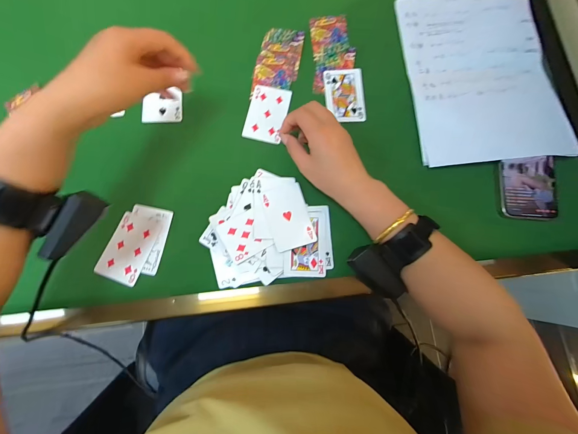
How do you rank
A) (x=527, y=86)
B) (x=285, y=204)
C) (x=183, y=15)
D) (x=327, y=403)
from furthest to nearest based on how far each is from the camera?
(x=183, y=15)
(x=527, y=86)
(x=285, y=204)
(x=327, y=403)

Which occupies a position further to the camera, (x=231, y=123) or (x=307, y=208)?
(x=231, y=123)

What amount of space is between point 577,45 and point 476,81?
0.769ft

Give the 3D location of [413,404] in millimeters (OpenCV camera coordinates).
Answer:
(184, 276, 405)

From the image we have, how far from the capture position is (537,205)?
0.383 meters

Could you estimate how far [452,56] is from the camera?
43.8 centimetres

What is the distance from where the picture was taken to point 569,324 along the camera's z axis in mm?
610

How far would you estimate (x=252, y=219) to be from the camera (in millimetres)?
367

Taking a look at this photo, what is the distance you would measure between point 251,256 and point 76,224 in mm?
188

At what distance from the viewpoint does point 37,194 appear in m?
0.243

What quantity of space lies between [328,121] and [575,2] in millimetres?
540

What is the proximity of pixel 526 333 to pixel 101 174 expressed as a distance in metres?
0.531

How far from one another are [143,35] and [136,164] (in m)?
0.175

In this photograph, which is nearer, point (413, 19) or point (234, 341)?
point (234, 341)

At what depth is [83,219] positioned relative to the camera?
0.269 metres

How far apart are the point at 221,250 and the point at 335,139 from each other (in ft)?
0.661

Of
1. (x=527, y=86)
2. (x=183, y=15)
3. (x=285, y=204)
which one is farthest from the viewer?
(x=183, y=15)

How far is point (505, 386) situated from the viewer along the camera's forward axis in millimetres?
254

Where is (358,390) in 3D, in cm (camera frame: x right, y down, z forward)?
(7.1, 17.9, 28.2)

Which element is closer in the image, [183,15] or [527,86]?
[527,86]

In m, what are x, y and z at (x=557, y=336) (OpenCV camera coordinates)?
(1.035, 0.459, 1.057)

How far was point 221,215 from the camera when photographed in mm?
368

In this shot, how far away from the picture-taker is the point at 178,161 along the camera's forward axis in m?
0.411
